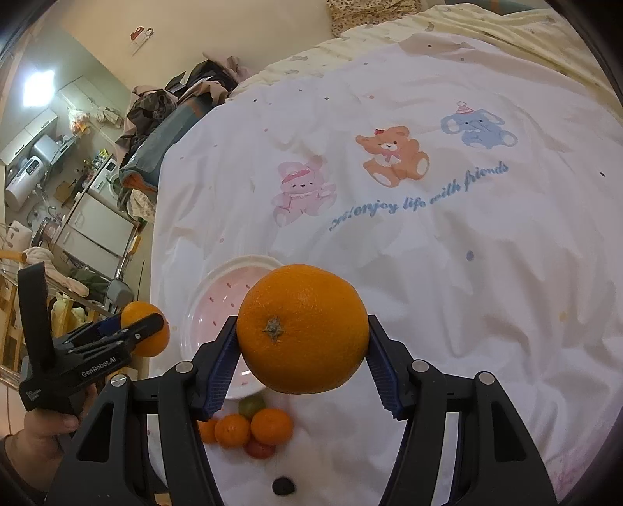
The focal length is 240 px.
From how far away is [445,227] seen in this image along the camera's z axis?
0.237 m

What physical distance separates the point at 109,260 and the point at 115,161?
4.070 feet

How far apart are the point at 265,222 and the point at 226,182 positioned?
18.4 centimetres

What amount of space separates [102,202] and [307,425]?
2886 mm

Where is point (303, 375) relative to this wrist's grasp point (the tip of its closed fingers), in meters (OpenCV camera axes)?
(0.000, 0.010, -0.041)

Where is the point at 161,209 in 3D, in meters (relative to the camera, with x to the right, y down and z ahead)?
(-0.331, -0.117, 0.490)

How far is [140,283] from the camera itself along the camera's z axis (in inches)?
63.93

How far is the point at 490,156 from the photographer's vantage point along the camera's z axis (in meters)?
0.225

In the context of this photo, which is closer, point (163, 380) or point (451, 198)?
point (163, 380)

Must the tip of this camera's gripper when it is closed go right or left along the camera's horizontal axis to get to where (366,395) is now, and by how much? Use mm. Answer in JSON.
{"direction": "right", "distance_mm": 60}

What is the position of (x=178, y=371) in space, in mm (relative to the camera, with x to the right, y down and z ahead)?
(-45, 41, 71)

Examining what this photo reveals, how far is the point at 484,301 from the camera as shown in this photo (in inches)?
7.01

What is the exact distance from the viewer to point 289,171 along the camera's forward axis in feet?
1.372

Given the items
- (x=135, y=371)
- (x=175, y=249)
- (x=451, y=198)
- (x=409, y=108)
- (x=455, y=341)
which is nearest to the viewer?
(x=455, y=341)

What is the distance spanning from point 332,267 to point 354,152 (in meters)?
0.194

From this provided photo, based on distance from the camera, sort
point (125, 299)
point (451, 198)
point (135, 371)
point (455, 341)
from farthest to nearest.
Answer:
1. point (125, 299)
2. point (135, 371)
3. point (451, 198)
4. point (455, 341)

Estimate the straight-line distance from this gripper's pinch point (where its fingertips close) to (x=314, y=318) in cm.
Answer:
4.0

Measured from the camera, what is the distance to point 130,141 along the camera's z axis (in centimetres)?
69.7

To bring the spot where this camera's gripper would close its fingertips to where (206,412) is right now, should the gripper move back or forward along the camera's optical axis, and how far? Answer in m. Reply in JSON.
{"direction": "back", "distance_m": 0.069}

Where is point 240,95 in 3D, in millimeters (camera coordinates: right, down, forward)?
(-222, -592, 700)

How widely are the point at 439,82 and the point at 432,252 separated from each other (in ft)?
1.348

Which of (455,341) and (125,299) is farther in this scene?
(125,299)

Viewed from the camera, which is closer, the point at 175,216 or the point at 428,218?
the point at 428,218

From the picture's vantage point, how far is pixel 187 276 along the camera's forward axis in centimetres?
39.9

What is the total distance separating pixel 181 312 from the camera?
35.3cm

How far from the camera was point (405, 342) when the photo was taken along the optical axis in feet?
0.662

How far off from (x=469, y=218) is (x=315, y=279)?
0.716 ft
